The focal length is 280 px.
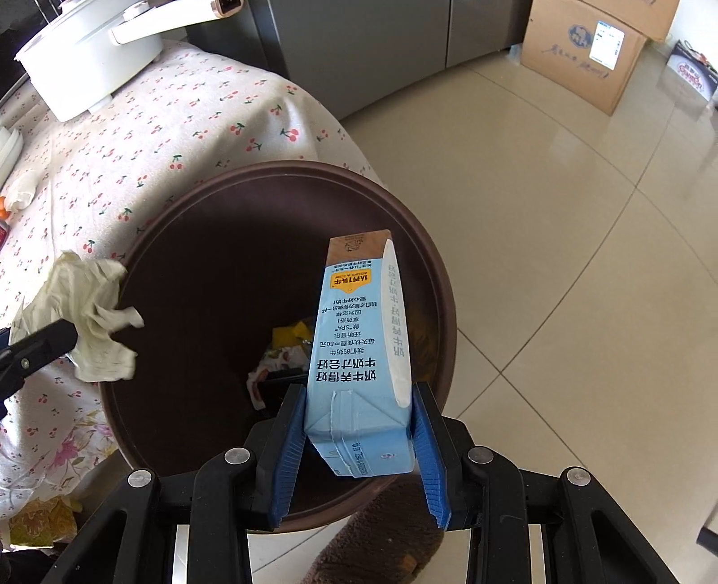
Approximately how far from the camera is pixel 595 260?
0.49 metres

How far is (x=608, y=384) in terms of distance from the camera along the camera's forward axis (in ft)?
1.34

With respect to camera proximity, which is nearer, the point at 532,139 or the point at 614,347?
the point at 614,347

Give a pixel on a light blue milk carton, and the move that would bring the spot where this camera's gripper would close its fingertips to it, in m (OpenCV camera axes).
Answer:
[359,351], offset (-0.001, -0.018, -0.008)

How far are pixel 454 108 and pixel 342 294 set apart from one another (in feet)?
2.31

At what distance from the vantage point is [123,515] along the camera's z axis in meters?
0.05

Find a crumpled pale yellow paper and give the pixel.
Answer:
(90, 315)

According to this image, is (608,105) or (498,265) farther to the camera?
(608,105)

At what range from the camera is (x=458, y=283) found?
488 millimetres

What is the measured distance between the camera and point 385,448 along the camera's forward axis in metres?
0.11

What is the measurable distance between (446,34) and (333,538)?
0.98 metres

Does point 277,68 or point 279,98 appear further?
point 277,68

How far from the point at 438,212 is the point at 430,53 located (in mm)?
409

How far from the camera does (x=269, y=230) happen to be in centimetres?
29.4

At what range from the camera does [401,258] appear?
228 millimetres

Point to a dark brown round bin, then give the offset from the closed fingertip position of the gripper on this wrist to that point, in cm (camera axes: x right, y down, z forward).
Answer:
(278, 175), offset (-6.5, -13.6, 11.2)

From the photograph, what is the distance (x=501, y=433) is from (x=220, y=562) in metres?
0.45

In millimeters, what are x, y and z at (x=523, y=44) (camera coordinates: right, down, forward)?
(508, -799, 684)

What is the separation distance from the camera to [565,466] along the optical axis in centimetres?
37.4

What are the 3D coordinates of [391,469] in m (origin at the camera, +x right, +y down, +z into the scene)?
(0.013, 0.069, 0.122)
